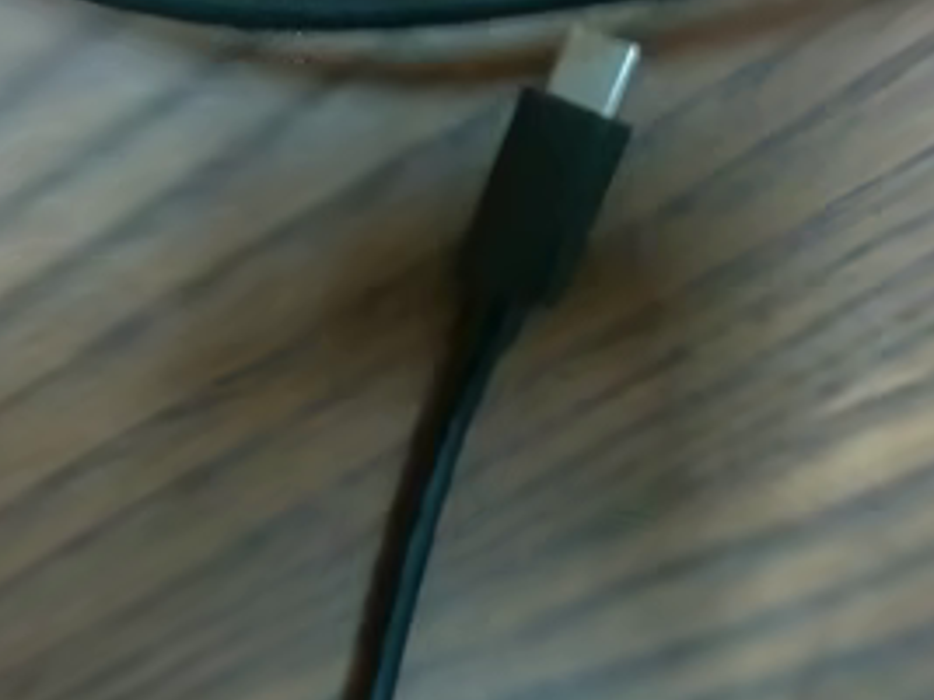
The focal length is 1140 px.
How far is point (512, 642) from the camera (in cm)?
13.6
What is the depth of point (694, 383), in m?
0.13
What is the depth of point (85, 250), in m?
0.12
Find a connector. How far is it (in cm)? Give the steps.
Location: (561, 152)
Endpoints: (504, 302), (605, 36)
Apparent span = sqrt((605 - 504)^2 + (302 - 36)^2) = 285 px
Real span ≈ 3.0 cm
Depth = focal length * real span / apparent span = 1140 * 3.0 / 285 = 12.0 cm
